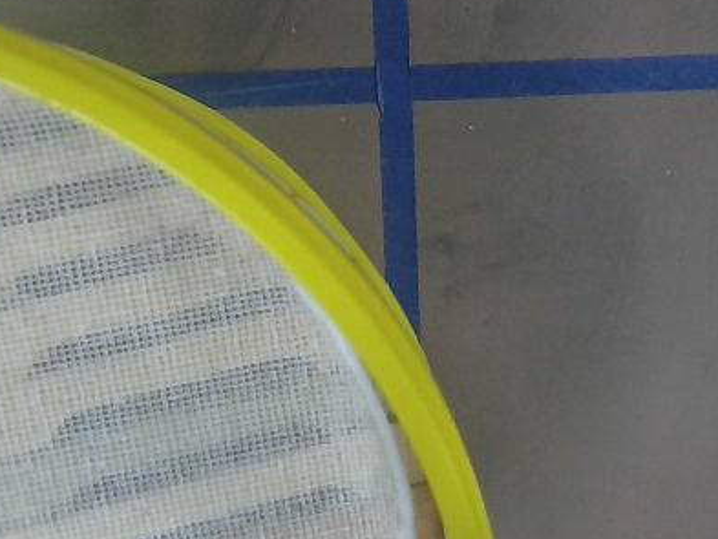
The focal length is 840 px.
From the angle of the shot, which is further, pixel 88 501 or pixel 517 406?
pixel 517 406

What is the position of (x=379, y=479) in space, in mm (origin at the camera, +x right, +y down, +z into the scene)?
(4, 41, 163)

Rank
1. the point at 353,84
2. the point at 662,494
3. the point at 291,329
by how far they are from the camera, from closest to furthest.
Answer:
1. the point at 291,329
2. the point at 353,84
3. the point at 662,494

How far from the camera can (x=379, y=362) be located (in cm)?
12.7

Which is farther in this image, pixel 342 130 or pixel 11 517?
pixel 342 130

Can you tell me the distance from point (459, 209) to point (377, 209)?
0.97 inches

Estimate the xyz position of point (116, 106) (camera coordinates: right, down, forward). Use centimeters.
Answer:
(-3.3, -2.2, 11.8)

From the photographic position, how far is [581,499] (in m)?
0.269

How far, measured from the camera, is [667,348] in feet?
0.856

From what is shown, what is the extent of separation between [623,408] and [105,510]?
0.541 feet

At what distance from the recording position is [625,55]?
0.245 metres

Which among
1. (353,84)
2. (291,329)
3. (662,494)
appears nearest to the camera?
(291,329)

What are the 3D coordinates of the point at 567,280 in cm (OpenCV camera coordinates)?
(6.4, 0.3, 25.6)

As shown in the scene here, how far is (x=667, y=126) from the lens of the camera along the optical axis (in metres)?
0.249

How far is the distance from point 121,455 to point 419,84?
13.5 cm

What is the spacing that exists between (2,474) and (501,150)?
15.7cm

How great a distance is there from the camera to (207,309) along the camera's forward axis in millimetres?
162

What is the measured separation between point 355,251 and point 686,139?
14.9 cm

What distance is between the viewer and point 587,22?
0.244 metres

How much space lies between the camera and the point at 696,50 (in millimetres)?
245

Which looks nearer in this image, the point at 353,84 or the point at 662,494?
the point at 353,84

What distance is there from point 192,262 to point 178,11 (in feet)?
0.357

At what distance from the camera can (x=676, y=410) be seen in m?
0.264
